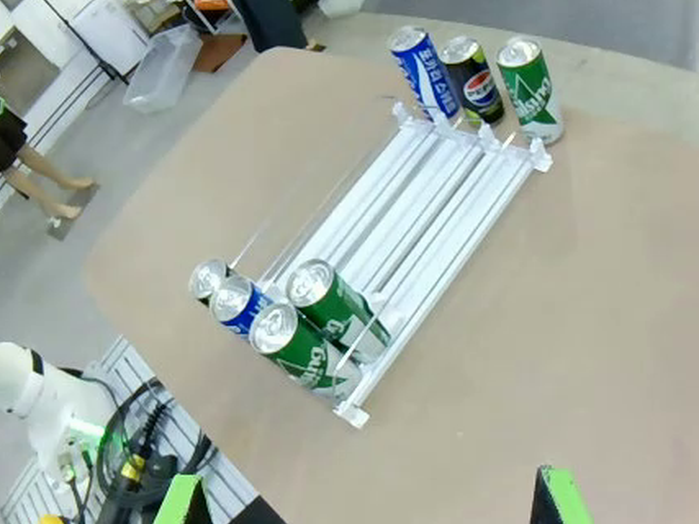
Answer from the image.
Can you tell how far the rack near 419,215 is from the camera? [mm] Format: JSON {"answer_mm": 713}
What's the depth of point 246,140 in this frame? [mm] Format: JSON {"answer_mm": 1002}
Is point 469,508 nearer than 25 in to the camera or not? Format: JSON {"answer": true}
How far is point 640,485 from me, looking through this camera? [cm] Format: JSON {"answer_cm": 44.0}
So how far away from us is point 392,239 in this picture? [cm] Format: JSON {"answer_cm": 71.2}
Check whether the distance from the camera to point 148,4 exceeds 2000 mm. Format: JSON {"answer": true}
